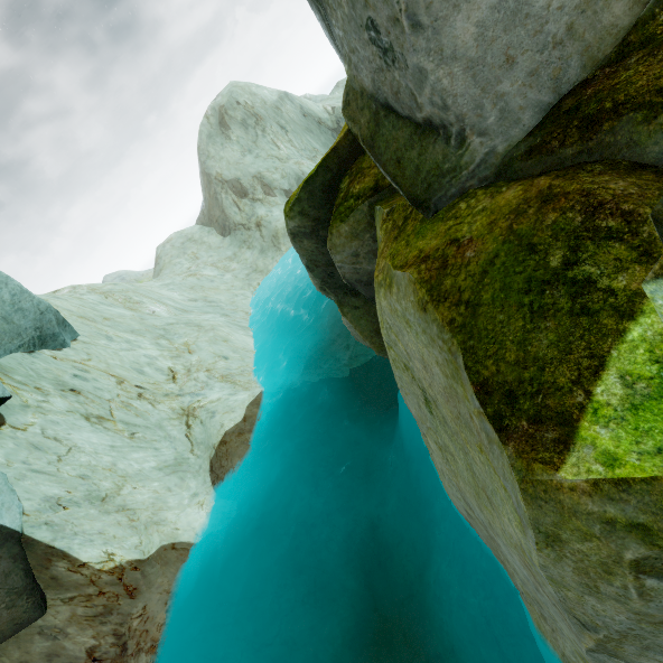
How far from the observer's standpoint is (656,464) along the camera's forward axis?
2.06 metres

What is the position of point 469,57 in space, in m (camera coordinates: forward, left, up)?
(3.10, -1.21, 2.39)

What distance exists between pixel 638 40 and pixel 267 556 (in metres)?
15.3

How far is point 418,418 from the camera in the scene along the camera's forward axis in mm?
6256

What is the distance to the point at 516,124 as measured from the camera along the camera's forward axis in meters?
3.37

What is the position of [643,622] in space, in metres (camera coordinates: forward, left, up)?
(2.65, -2.33, -2.17)

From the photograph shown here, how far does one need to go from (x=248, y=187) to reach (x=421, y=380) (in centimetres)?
3461

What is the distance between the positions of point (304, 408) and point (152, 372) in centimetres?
778

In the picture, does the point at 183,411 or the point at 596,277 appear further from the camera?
the point at 183,411

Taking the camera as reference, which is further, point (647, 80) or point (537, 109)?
point (537, 109)

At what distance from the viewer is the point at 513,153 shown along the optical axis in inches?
137

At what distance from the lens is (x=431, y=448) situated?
21.1ft

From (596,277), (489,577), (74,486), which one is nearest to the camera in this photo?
(596,277)

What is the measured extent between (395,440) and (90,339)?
1530 centimetres

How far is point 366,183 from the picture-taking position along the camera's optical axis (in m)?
6.96

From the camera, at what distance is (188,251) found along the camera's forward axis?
3509 cm

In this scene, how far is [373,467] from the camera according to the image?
1428cm

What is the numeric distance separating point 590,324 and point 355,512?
12698mm

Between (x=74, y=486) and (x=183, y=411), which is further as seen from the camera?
(x=183, y=411)

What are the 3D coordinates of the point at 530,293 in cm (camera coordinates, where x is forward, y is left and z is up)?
(282, -157, 30)

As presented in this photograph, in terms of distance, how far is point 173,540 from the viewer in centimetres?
1327

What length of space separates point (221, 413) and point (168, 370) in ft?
14.7

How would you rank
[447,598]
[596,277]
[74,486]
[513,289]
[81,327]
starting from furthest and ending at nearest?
[81,327] > [74,486] > [447,598] > [513,289] > [596,277]
